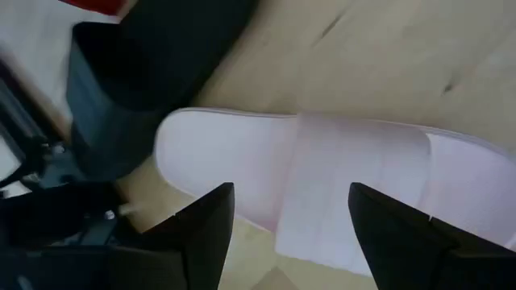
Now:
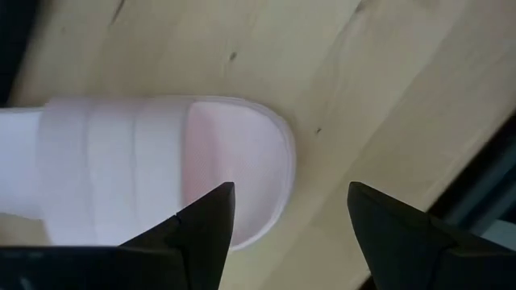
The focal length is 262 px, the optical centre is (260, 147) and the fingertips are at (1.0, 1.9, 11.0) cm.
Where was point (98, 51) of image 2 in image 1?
[298, 66]
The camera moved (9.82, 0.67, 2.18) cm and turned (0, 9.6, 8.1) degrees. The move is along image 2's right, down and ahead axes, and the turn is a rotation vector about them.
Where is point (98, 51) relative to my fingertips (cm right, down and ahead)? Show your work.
Same point in image 1: (298, 66)
Lens distortion: small
Without the rotation = (298, 66) rotated by (0, -9.6, -8.1) degrees = (242, 65)
Shift in x = 242 − 98 = 144 px
Pixels from centre = 242 − 260 = -18 px
Depth = (focal length × move right − pixels from centre × move ahead) ÷ shift = (262 × 9.82 − (-18) × 2.18) ÷ 144 = (2572.84 − (-39.24)) ÷ 144 = 2612.08 ÷ 144 = 18.1 cm
Right of the camera ≈ -11.3 cm
Down from the camera ≈ -6.8 cm
From the fingertips = (right, down, depth) − fingertips = (-11.3, -6.8, 18.1) − (1.0, 1.9, 11.0) = (-12.3, -8.7, 7.1) cm
Between the fingers? no
